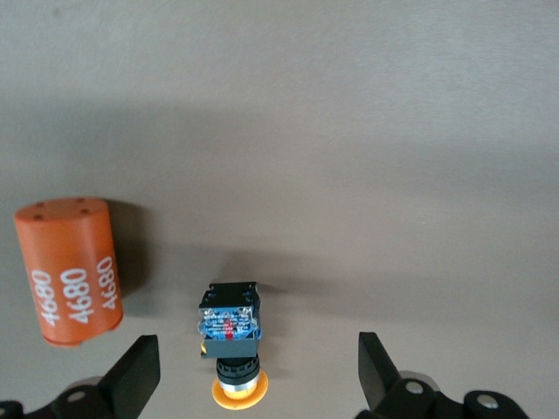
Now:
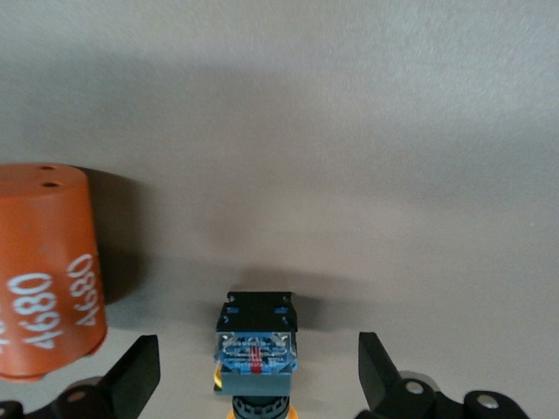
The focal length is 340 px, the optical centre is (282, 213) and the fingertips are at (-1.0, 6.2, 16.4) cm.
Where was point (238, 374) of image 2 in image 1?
[216, 340]
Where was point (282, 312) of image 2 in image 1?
[247, 295]
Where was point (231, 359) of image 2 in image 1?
[210, 329]
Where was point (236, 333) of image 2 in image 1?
[213, 309]
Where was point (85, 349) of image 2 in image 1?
[109, 325]
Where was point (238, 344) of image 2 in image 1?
[215, 317]
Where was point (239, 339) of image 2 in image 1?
[215, 313]
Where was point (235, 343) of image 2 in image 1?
[212, 316]
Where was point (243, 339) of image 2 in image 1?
[218, 313]
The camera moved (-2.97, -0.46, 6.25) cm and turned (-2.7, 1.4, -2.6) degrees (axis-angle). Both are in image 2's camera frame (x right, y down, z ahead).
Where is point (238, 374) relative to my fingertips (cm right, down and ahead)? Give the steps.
Same point in image 1: (216, 340)
Lens distortion: small
Without the rotation = (216, 340) rotated by (2.7, -1.4, 2.6) degrees = (203, 319)
Disparity in y = 319 - 374 = -55 px
Pixels from centre = 319 - 213 = 106 px
Depth = (focal length * move down - pixels from centre * move ahead) / disparity = (340 * (-0.46) - 106 * 6.25) / (-55) = (-156.4 - 662.5) / (-55) = -818.9 / (-55) = 14.9 cm
Right of the camera = (x - centre x) * depth / focal length = (238 - 282) * 14.9 / 340 = -1.9 cm
Down from the camera = (y - centre y) * depth / focal length = (374 - 213) * 14.9 / 340 = 7.1 cm
Offset = (right, down, depth) - fingertips = (-1.9, 7.1, 14.9) - (-1.0, 6.2, 16.4) = (-0.9, 0.9, -1.5) cm
Would closing now pinch that exact spot? yes
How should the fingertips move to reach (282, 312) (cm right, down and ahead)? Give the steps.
Same point in image 1: (247, 295)
Lens distortion: small
Without the rotation = (247, 295) rotated by (2.7, -1.4, 2.6) degrees = (236, 277)
Disparity in x = 236 - 282 = -46 px
Pixels from centre = 236 - 282 = -46 px
Depth = (focal length * move right - pixels from centre * move ahead) / disparity = (340 * (-2.97) - (-46) * 6.25) / (-46) = (-1009.8 - (-287.5)) / (-46) = -722.3 / (-46) = 15.7 cm
Right of the camera = (x - centre x) * depth / focal length = (282 - 282) * 15.7 / 340 = 0.0 cm
Down from the camera = (y - centre y) * depth / focal length = (312 - 213) * 15.7 / 340 = 4.6 cm
Offset = (right, down, depth) - fingertips = (0.0, 4.6, 15.7) - (-1.0, 6.2, 16.4) = (1.0, -1.6, -0.7) cm
Would closing now pinch that exact spot? maybe
